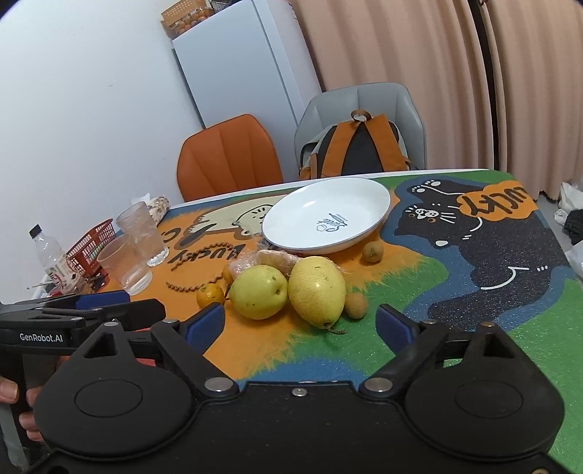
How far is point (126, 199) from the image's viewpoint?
905 millimetres

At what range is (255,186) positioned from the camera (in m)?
1.223

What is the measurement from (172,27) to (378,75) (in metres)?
1.144

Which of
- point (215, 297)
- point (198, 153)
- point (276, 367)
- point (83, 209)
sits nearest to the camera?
point (276, 367)

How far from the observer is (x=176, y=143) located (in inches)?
44.61

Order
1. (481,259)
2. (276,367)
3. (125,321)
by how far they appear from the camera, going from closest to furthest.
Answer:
(125,321), (276,367), (481,259)

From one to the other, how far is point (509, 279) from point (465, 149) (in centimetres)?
146.3

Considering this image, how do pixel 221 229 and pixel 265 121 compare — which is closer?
pixel 221 229

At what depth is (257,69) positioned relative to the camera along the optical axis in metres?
1.021

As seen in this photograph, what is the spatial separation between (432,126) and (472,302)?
4.703 ft

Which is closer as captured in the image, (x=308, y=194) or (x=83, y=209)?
(x=308, y=194)

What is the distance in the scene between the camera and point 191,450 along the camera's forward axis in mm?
35

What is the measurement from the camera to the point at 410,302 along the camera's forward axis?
27.5 centimetres

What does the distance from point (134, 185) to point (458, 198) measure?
43.08 inches

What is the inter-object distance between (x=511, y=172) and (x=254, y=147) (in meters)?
1.515

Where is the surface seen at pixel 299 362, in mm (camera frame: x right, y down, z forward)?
(-1, 125, 257)

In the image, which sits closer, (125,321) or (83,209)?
(125,321)

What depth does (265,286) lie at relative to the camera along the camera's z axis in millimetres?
290

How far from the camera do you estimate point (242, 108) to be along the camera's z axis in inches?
45.33

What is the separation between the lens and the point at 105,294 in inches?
8.37

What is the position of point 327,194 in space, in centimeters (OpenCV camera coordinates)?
(5.0, -8.4, 49.1)

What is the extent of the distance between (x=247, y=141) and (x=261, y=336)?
102.1 centimetres

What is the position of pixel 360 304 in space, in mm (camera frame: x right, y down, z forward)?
(63, 67, 274)
